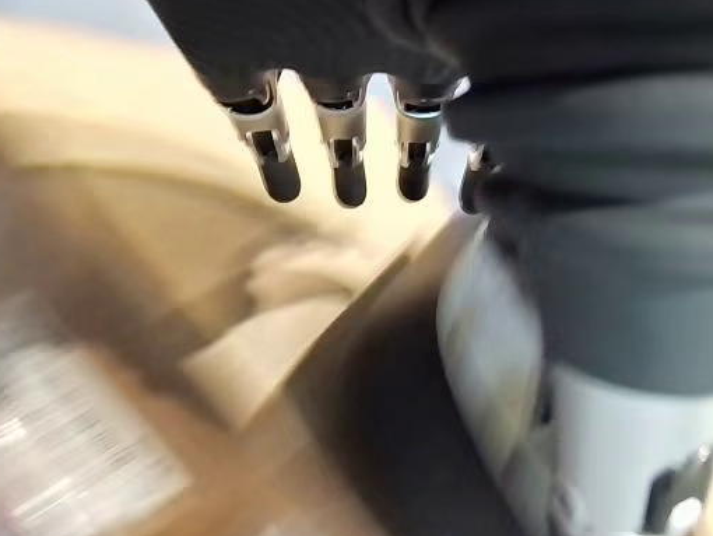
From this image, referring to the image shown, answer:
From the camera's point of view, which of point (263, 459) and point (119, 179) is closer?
point (263, 459)

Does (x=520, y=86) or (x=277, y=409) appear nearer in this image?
(x=520, y=86)

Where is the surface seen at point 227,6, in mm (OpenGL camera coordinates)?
(-21, 43, -78)

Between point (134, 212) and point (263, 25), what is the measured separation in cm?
14.7

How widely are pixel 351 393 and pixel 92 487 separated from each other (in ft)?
0.294

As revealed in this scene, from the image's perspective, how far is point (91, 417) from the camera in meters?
0.150

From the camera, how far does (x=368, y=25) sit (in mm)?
68

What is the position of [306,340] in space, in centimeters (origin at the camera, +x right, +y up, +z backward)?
(-2.0, -3.0, -17.9)

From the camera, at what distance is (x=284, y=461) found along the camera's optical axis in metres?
0.148

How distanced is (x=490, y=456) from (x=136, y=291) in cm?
14.7

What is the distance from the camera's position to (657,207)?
59mm

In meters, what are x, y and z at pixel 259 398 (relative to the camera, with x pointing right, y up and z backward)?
(-0.037, -0.049, -0.163)

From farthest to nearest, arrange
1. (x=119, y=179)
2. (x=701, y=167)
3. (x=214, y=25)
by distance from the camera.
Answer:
1. (x=119, y=179)
2. (x=214, y=25)
3. (x=701, y=167)

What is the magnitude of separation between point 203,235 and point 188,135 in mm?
58

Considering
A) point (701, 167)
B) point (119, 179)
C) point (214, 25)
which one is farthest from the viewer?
point (119, 179)

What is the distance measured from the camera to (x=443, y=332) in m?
0.132

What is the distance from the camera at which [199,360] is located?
6.60 inches

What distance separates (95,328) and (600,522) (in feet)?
0.566

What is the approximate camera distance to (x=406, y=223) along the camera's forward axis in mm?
230

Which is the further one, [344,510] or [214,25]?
[344,510]

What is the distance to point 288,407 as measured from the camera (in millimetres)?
162

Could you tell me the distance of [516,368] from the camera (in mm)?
98

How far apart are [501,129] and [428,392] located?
0.111 meters
